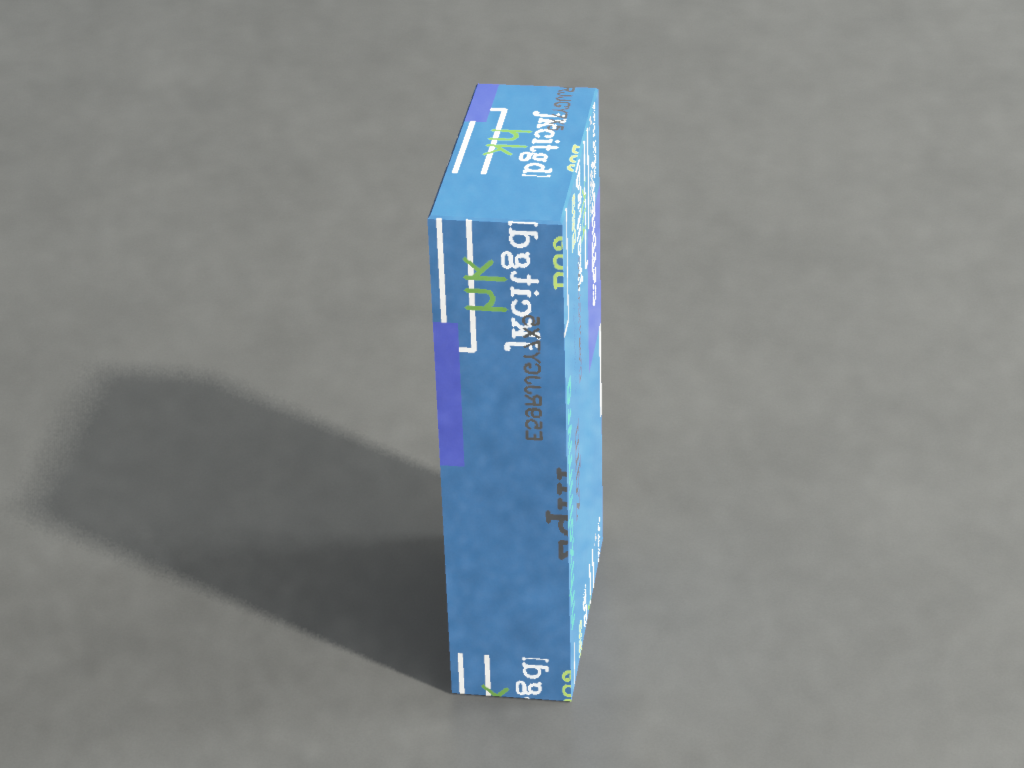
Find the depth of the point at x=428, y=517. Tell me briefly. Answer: Depth: 0.886 m.
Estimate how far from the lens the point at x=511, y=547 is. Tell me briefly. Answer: Maybe 0.766 m.
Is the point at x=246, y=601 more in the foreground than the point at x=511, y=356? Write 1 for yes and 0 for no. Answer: 0
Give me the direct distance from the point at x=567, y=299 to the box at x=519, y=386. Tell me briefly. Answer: roughly 0.031 m
